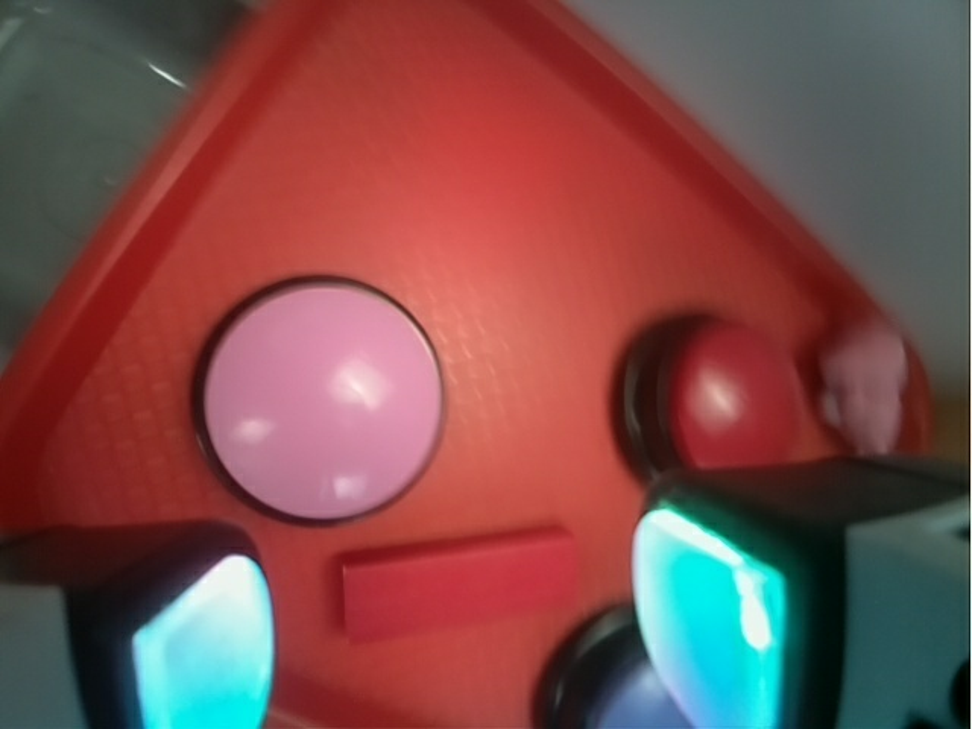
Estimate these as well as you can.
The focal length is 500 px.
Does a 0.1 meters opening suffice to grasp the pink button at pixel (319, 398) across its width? yes
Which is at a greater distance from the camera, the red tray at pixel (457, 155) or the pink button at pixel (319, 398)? the red tray
